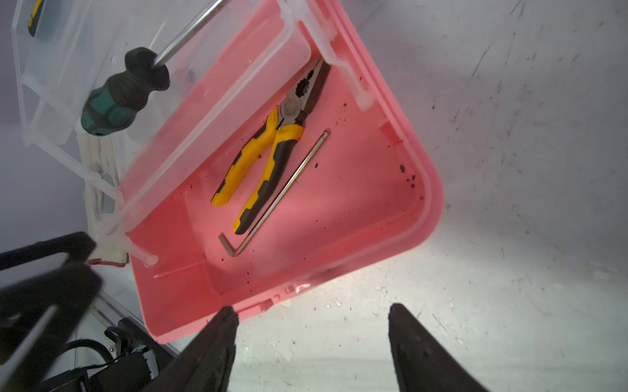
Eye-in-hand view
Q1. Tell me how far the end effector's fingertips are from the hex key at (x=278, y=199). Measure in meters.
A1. Straight-line range from the fingertips to the hex key at (x=278, y=199): 0.133 meters.

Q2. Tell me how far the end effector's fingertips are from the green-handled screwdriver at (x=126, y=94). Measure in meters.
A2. Straight-line range from the fingertips to the green-handled screwdriver at (x=126, y=94): 0.222 meters.

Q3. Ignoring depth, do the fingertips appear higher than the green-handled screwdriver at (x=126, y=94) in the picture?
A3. No.

